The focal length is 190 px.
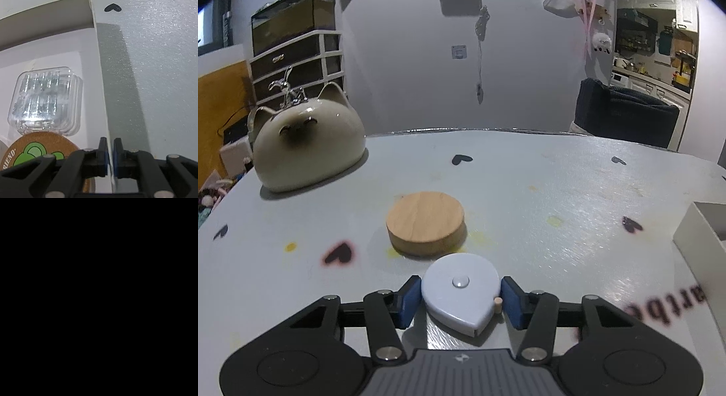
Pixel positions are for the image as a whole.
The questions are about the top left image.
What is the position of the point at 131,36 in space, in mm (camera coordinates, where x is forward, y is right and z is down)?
(231, 42, -82)

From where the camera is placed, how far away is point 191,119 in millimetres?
165

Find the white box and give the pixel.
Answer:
[89,63]

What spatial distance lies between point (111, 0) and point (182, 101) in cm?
21.2

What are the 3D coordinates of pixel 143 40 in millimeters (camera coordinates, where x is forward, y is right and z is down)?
(225, 56, -75)

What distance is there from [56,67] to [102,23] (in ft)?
0.318

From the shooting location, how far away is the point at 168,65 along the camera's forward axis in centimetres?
20.0

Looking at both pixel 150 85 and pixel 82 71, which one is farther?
pixel 82 71

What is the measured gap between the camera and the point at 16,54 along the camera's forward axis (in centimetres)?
25.4

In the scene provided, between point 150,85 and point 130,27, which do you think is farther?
point 130,27

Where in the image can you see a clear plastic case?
[46, 98]

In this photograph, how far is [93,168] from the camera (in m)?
0.094

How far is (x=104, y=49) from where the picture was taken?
0.228m

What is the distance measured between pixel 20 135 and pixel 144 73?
15.3cm

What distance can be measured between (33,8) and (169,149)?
244mm

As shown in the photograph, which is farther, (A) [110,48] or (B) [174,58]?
(A) [110,48]

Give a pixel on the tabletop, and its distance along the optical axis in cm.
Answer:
[181,48], 20.9 cm

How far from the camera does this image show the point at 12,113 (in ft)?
0.641

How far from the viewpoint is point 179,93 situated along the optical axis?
0.181 metres

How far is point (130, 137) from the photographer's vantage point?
6.62 inches

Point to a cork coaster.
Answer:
(39, 152)
